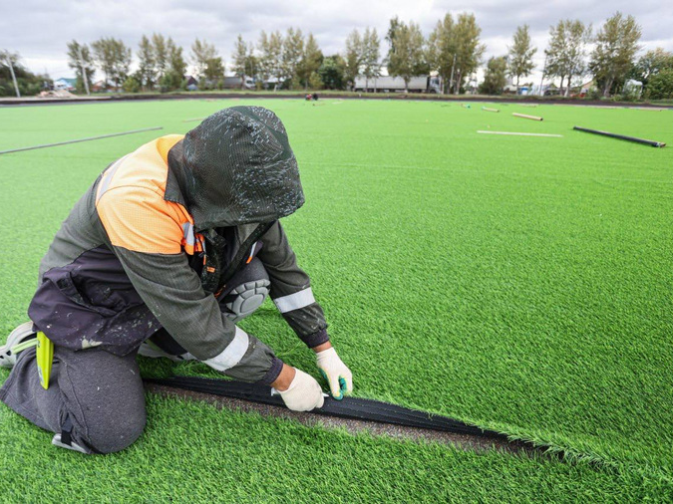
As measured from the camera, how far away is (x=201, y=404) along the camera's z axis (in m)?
1.35

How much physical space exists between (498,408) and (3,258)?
9.40 feet

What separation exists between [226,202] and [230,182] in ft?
0.19

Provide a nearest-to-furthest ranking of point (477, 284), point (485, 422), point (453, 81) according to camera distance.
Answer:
point (485, 422), point (477, 284), point (453, 81)

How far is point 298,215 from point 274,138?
219cm

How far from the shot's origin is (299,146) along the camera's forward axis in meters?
6.15

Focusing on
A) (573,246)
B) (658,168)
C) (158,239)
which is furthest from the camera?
(658,168)

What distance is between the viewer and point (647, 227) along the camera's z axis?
2685 millimetres

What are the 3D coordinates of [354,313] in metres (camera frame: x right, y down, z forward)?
(0.09, 0.29, 1.82)

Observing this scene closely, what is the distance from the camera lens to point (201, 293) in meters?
1.06

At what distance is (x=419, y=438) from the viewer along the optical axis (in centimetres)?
122

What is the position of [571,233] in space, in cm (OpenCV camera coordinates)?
(164, -13, 262)

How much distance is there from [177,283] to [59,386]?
647 mm

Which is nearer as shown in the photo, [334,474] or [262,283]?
[334,474]

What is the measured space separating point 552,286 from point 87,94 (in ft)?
158

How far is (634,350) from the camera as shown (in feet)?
4.95

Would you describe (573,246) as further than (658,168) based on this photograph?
No

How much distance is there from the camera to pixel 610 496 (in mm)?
1013

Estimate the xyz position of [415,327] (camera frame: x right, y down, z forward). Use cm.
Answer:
(35, 34, 169)

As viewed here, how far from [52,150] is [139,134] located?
188 cm

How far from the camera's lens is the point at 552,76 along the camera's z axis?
37798 mm

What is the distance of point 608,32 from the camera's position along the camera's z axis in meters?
32.3

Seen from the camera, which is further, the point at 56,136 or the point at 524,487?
the point at 56,136
